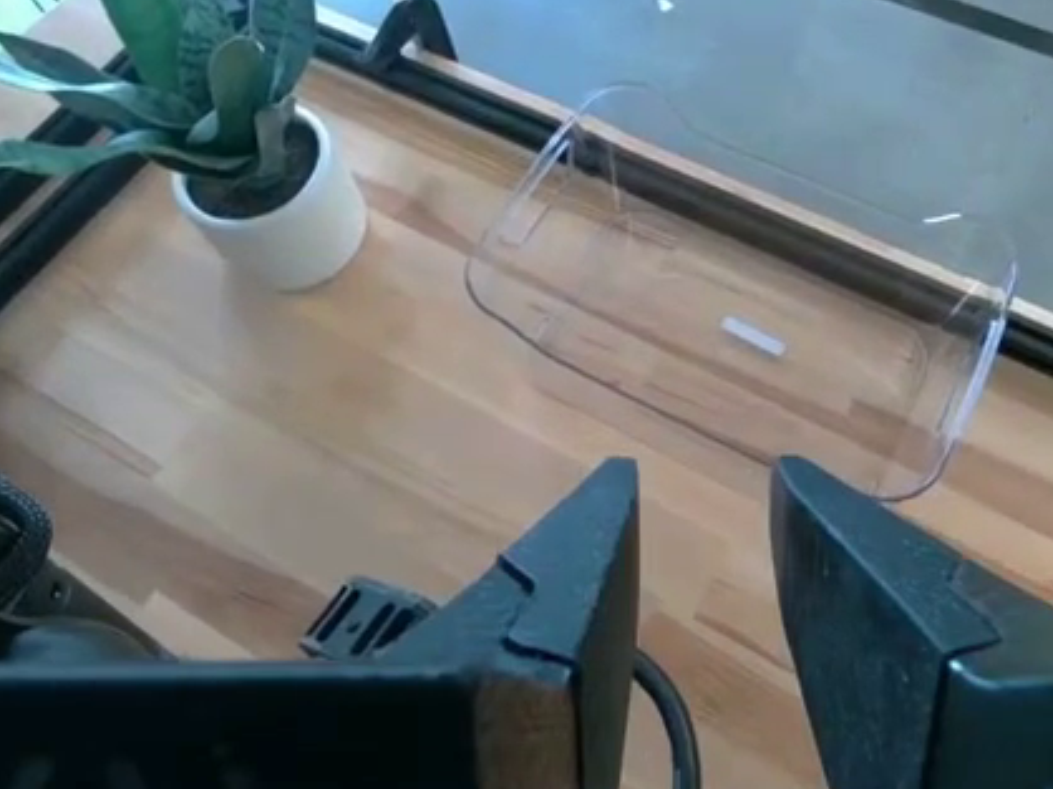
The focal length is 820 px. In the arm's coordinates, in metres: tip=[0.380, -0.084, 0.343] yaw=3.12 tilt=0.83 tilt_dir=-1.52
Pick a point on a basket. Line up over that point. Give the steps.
Basket: pixel (646, 336)
Spot straight below the gripper: (706, 698)
Offset right in the image ≈ -0.032 m
Offset up in the image ≈ 0.212 m
Image right, in the arm's axes = (cos(yaw), sin(yaw)) = (cos(3.12), sin(3.12)) = (-1.000, 0.022)
Image up, in the arm's axes = (-sin(yaw), cos(yaw)) = (-0.022, -1.000)
Move = offset right × image right + offset up × image up = -0.032 × (-1.000, 0.022) + 0.212 × (-0.022, -1.000) = (0.027, -0.213) m
New position = tip + move = (0.380, -0.084) + (0.027, -0.213) = (0.407, -0.297) m
Length of the move = √(0.027² + (-0.213)²) = 0.215 m
Already lined up (within 0.02 m)? 0.215 ≥ 0.02, so no
